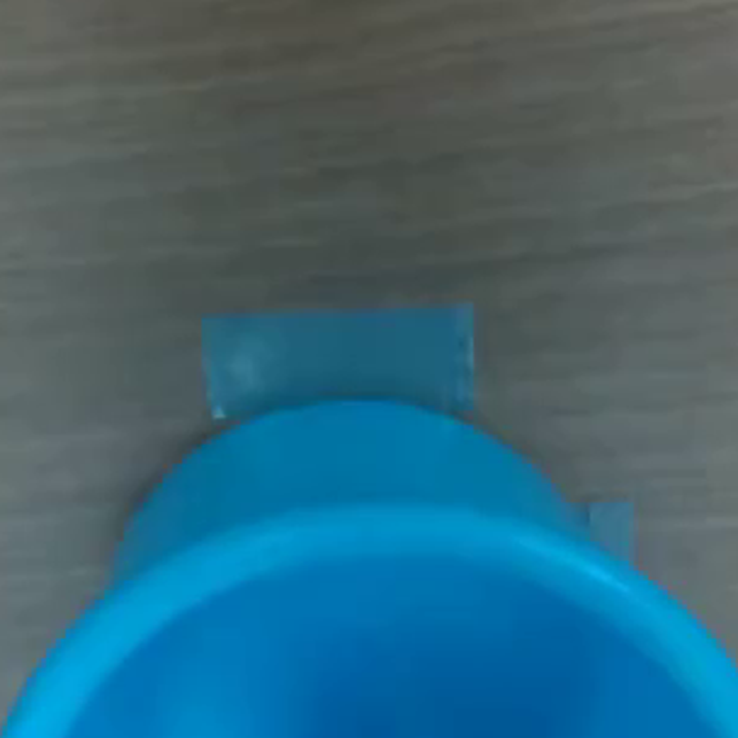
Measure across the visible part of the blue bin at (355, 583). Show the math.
Actual size ~ 7.9 cm
Edges: (34, 675), (720, 649)
Size in the image = sqrt((720 - 34)**2 + (675 - 649)**2) = 686 px
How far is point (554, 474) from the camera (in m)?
0.246
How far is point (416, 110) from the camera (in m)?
0.231
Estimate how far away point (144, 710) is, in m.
0.241
